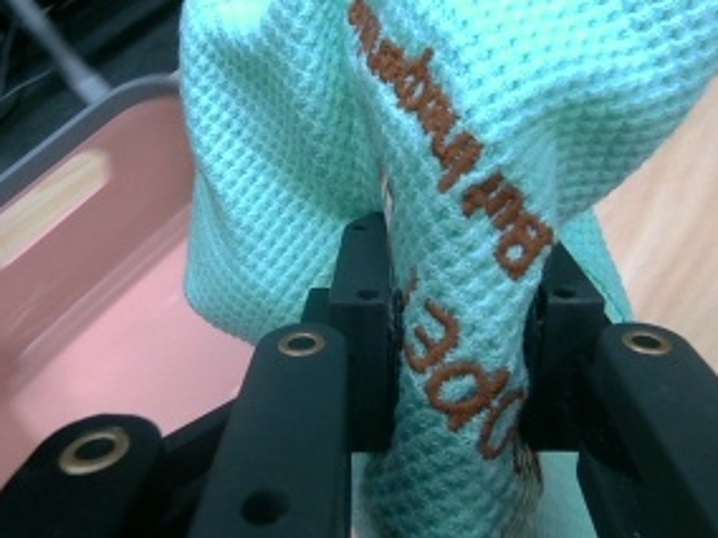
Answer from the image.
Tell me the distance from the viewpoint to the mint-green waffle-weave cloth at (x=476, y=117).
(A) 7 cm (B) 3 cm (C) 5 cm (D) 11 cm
(A)

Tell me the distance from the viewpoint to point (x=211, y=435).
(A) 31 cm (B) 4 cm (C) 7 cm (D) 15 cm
(C)

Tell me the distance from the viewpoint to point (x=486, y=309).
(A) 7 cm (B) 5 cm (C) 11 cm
(A)

